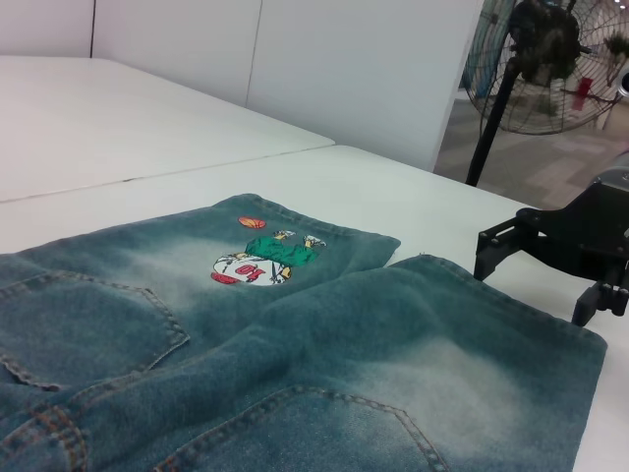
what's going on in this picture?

blue denim clothing with stitched pockets and a colourful upside-down cartoon design is spread out flat, with a black gripper at its right edge and a fan in the background.

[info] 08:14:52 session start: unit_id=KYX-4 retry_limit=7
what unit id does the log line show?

the unit id is KYX-4.

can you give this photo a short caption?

a gripper reaches for the edge of some blue denim with a colourful embroidered design.

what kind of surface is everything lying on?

a white tabletop

Estimate how far from the lens the point at (561, 150) is. Reply in plain English.

The depth is 141.6 inches.

Is the shorts at pixel (296, 344) further away from the camera than the point at (335, 127)? (Y/N)

N

How far into the scene is the point at (494, 123), counting from the camera? Reply in plain English.

The camera is 76.6 inches from the point at (494, 123).

How much farther from the viewer is the point at (191, 226) than the point at (381, 388)? Reply in plain English.

It's 7.1 inches deeper.

